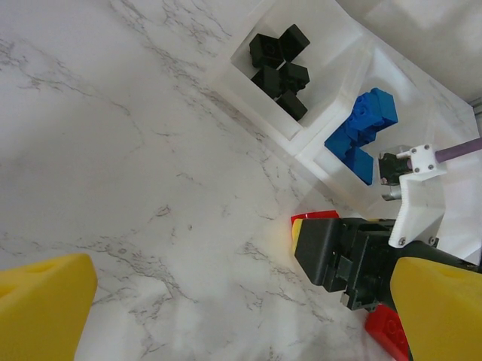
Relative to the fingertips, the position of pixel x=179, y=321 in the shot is lower.
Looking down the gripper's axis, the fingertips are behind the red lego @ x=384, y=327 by 12.1 centimeters.
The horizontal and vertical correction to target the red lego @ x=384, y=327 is 14.6 centimeters to the right and 20.8 centimeters down.
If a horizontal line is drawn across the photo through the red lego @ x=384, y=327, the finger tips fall above it.
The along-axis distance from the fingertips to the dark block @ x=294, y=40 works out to 32.7 centimeters.
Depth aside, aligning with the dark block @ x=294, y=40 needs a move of 5.9 centimeters to the right and 4.3 centimeters up.
